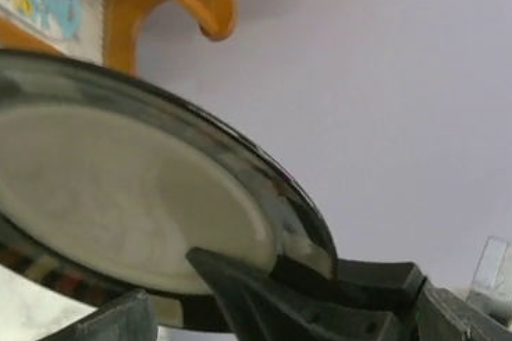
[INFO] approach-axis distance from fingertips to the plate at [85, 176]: 10.7 centimetres
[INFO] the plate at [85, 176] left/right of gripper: left
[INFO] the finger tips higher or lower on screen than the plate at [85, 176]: lower
